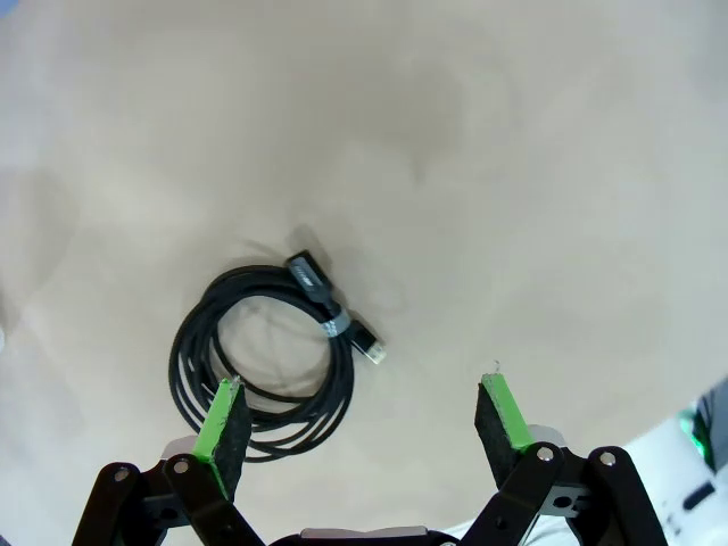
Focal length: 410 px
- Checking: how far is the spot at pixel (596, 274) from my camera right now? Answer in millimeters.
- 286 mm
- Guess how far the coil seen at (263, 358) is from the lens. Answer in millimeters.
- 286 mm
- Identify whichever of the spot at pixel (46, 98) and the spot at pixel (338, 481) lies farther from the camera.
- the spot at pixel (338, 481)
- How much distance lies between the spot at pixel (46, 98) and the spot at pixel (596, 274), point to point? Answer in millimeters.
- 432 mm
